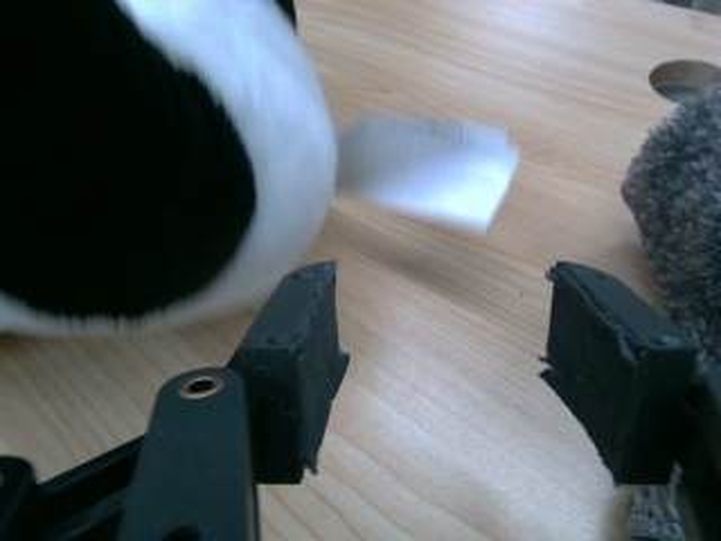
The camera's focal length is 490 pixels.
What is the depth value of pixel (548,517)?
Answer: About 15.0cm
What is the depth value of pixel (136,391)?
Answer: About 19.8cm
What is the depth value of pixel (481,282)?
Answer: About 20.6cm
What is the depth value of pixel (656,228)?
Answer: About 16.9cm
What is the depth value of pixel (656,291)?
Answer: About 19.1cm
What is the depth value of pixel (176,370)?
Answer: About 20.1cm
